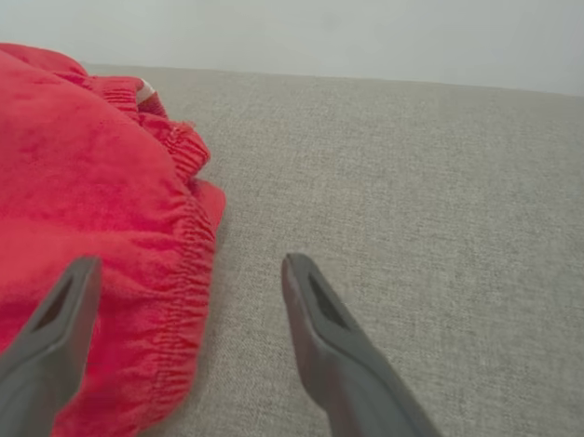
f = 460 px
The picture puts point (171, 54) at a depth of 545 millimeters.
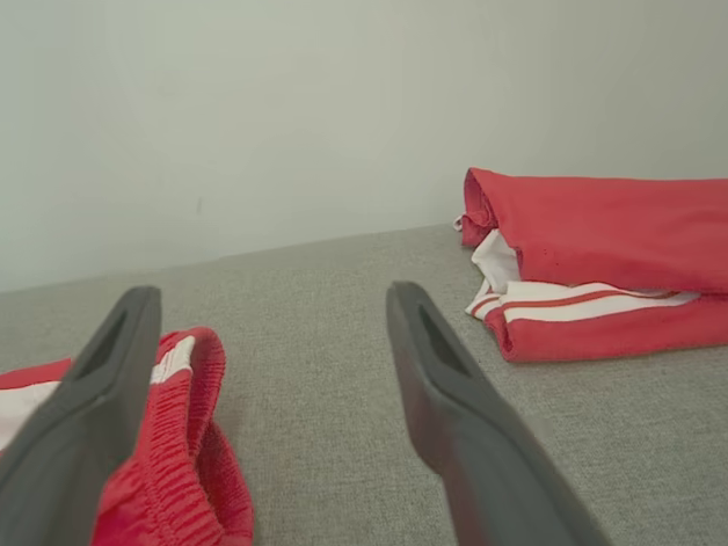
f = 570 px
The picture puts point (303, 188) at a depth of 606 millimeters.
